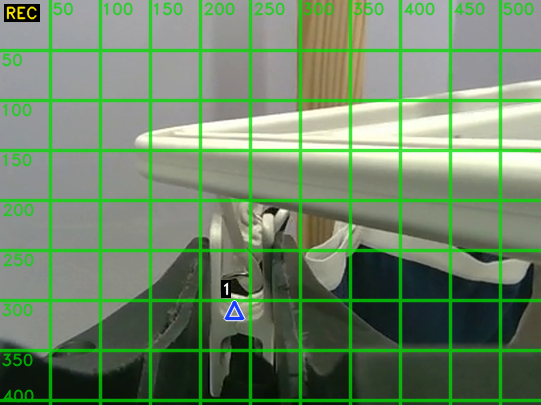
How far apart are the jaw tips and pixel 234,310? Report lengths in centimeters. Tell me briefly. Pixel 234,310 is 1.8 cm away.
